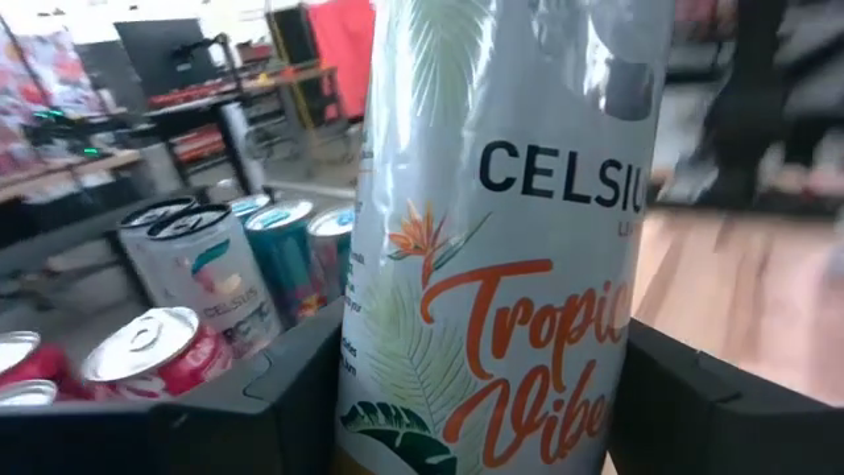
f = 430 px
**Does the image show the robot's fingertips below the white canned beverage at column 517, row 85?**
Yes.

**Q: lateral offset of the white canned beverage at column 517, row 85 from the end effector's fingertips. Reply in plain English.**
For the white canned beverage at column 517, row 85: 0.004 m to the right.

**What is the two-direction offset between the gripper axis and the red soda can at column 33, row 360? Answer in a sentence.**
The in-plane displacement from the gripper axis to the red soda can at column 33, row 360 amounts to 0.224 m to the left and 0.085 m down.

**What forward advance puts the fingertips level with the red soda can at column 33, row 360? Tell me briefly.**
Looks like 0.097 m.

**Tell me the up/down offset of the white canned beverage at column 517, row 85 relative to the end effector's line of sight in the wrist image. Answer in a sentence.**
I'd say 0.055 m up.

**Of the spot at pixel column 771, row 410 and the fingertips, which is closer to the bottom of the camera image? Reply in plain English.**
The spot at pixel column 771, row 410 is nearer the bottom of the camera image than the fingertips.

